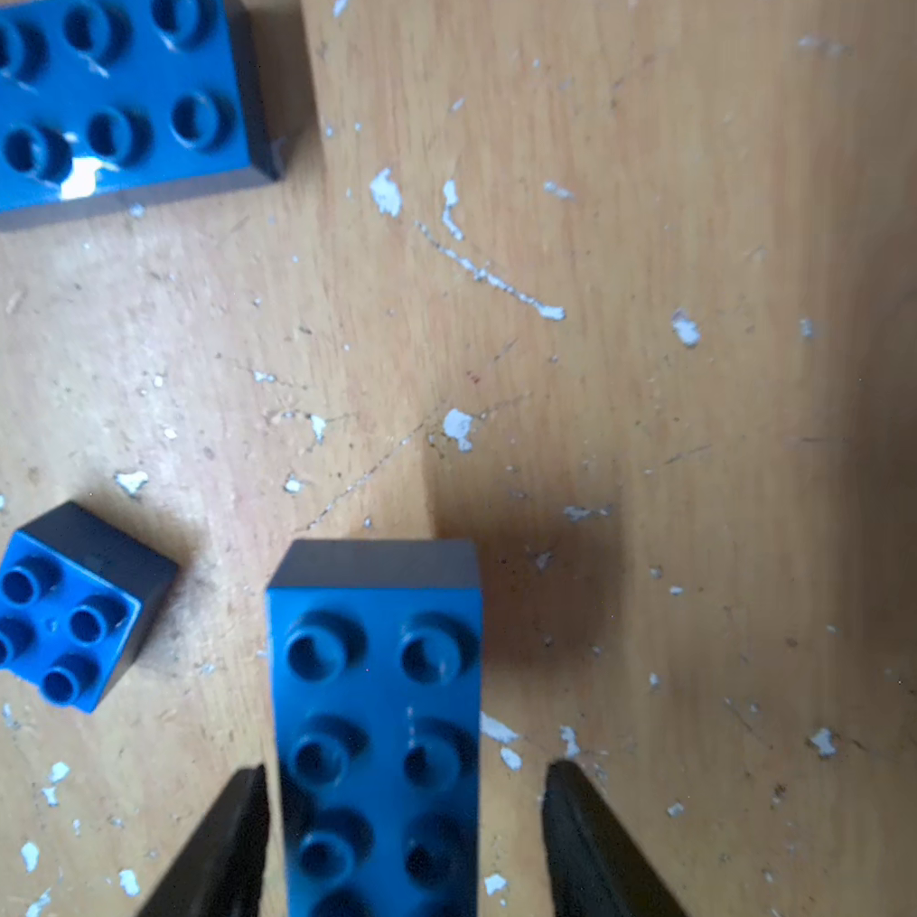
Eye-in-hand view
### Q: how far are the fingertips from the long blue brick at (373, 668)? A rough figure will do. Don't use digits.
Two centimetres.

